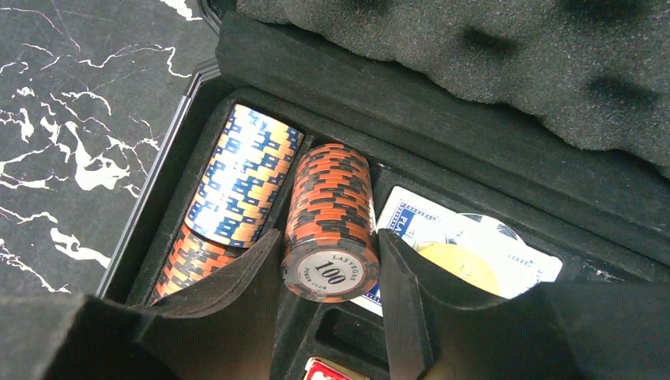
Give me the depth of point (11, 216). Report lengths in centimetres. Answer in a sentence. From the lens, point (11, 216) is about 23.5 cm away.
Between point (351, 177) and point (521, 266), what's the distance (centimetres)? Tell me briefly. Straight-line distance, point (351, 177) to point (521, 266): 9.3 cm.
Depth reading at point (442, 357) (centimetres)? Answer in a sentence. In this image, the depth of point (442, 357) is roughly 6.2 cm.
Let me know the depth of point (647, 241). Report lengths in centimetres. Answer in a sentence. In this image, the depth of point (647, 241) is roughly 13.5 cm.
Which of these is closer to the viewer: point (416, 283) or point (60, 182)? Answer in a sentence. Of point (416, 283) and point (60, 182), the one in front from the camera's view is point (416, 283).
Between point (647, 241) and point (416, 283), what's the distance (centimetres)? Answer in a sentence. The distance separating point (647, 241) and point (416, 283) is roughly 11.4 cm.
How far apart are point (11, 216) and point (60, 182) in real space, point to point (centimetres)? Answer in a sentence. The 3D distance between point (11, 216) and point (60, 182) comes to 4.4 cm.
